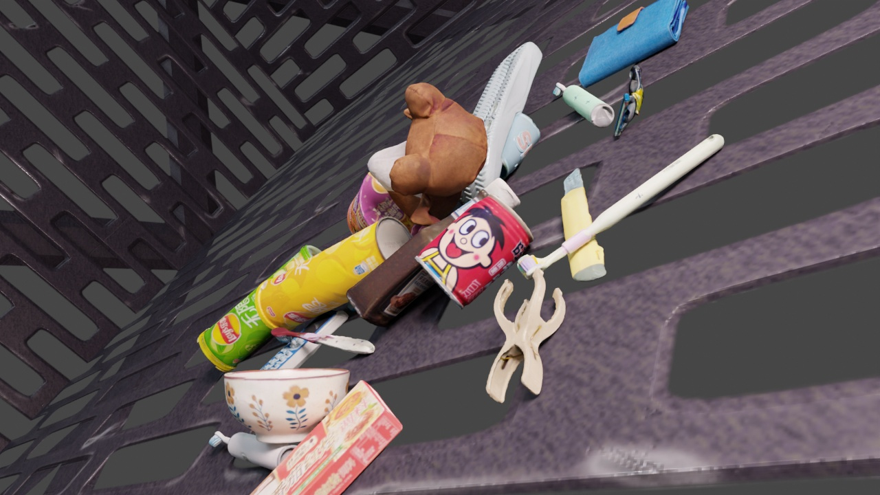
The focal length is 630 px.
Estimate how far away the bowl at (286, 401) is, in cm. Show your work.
Edge pixels: (224, 396), (347, 391)
Actual size across the line of sight ≈ 11.3 cm
Size in the image = √((347 − 224)² + (396 − 391)²) = 123 px
Depth = focal length × actual size ÷ size in the image = 630 × 11.3 ÷ 123 = 57.9 cm
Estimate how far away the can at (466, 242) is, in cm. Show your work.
Edge pixels: (438, 285), (514, 211)
Actual size across the line of sight ≈ 9.8 cm
Size in the image = √((514 − 438)² + (285 − 211)²) = 106 px
Depth = focal length × actual size ÷ size in the image = 630 × 9.8 ÷ 106 = 58.2 cm
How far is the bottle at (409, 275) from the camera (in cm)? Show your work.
Edge pixels: (357, 315), (510, 187)
Actual size across the line of sight ≈ 20.4 cm
Size in the image = √((510 − 357)² + (315 − 187)²) = 199 px
Depth = focal length × actual size ÷ size in the image = 630 × 20.4 ÷ 199 = 64.6 cm
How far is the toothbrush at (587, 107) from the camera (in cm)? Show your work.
Edge pixels: (555, 84), (613, 121)
Actual size across the line of sight ≈ 8.5 cm
Size in the image = √((613 − 555)² + (121 − 84)²) = 69 px
Depth = focal length × actual size ÷ size in the image = 630 × 8.5 ÷ 69 = 77.6 cm
